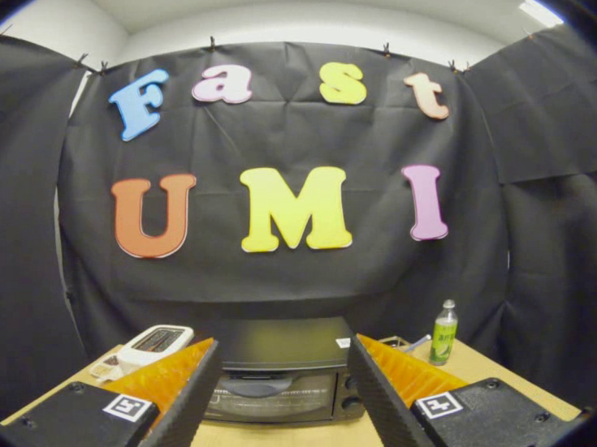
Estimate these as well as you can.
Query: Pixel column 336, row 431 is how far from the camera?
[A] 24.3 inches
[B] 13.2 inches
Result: B
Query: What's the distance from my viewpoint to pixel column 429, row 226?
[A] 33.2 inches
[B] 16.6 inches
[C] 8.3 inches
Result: A
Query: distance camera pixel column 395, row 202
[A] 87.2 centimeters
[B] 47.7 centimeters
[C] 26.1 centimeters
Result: A
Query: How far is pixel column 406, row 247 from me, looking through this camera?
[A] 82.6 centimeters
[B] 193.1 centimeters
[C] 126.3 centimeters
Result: A
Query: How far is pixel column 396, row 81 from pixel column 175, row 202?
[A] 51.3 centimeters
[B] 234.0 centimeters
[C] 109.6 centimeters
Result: C
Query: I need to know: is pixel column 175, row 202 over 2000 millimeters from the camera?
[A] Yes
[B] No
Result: B
